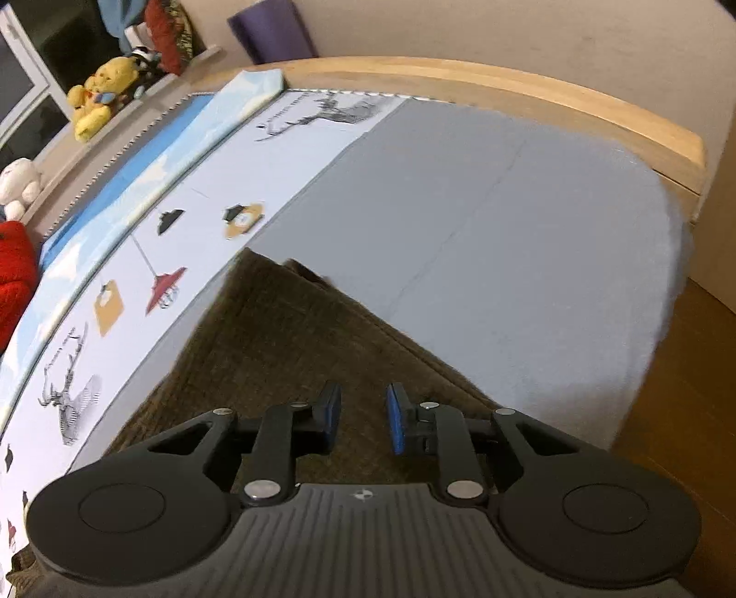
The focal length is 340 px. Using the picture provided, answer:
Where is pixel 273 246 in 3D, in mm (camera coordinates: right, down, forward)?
(-103, -70, 355)

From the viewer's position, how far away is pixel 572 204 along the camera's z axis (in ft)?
0.882

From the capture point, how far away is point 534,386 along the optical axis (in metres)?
0.205

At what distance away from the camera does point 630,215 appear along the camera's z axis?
242 mm

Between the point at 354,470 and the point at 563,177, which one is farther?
the point at 563,177

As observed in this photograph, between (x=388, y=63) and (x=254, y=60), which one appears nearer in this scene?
(x=388, y=63)

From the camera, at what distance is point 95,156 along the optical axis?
887 millimetres

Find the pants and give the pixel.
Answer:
[258,262]

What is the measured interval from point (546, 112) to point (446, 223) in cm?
21.2

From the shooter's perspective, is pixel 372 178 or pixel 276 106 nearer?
pixel 372 178

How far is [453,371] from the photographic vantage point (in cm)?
23.1

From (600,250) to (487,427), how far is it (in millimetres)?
235

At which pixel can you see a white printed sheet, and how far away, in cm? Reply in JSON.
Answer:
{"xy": [193, 257], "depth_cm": 39.4}

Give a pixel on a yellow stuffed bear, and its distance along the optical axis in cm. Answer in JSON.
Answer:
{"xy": [118, 74], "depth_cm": 82.3}

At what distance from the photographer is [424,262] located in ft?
0.941

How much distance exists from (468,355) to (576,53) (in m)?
0.742

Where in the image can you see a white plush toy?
(18, 183)

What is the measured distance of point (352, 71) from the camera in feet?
1.577

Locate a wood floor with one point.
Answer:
(680, 391)

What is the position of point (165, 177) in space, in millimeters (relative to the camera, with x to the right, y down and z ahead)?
(-413, -272, 572)

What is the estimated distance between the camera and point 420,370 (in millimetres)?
223

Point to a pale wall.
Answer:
(506,27)
